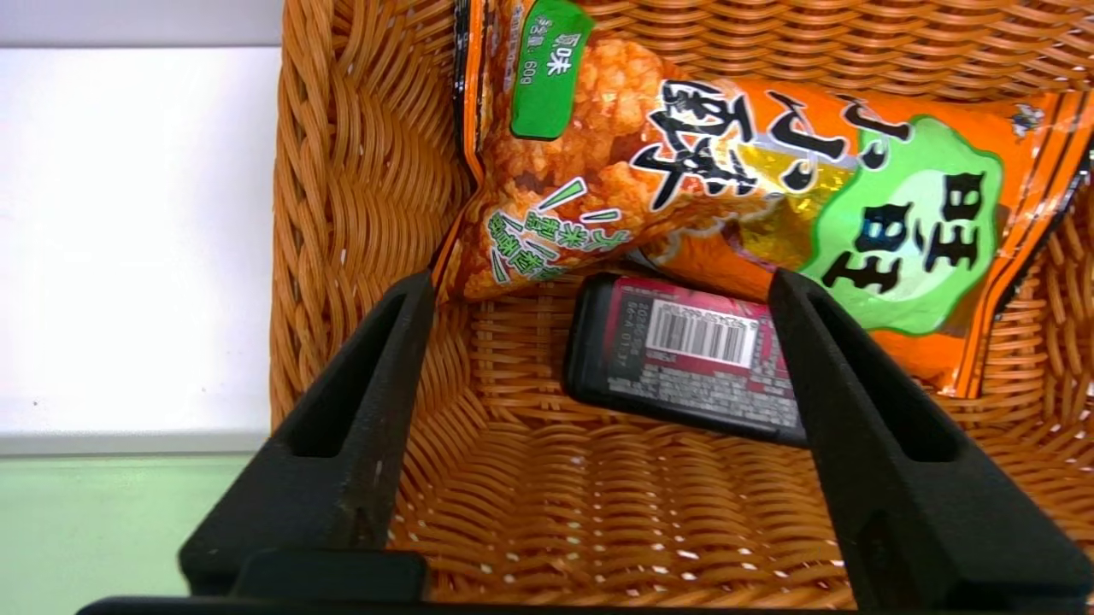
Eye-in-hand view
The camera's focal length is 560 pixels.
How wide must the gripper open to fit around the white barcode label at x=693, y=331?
0.7 in.
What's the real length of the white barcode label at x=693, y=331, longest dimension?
1.4 in.
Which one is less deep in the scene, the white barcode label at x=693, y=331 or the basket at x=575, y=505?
The basket.
